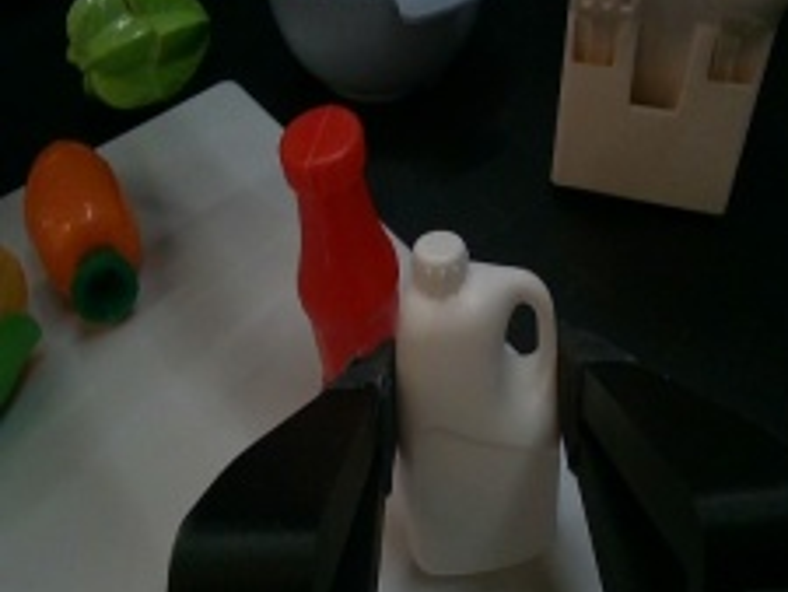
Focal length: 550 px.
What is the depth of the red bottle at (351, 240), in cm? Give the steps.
Real size ≈ 2.2 cm
Edges: (303, 247), (386, 236)
Size in the image = √((386 − 303)² + (247 − 236)²) = 84 px
Distance from the camera = focal length × real size ÷ size in the image = 550 × 2.2 ÷ 84 = 14.4 cm
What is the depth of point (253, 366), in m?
0.193
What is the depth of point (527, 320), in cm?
20.2
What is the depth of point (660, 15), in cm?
19.2
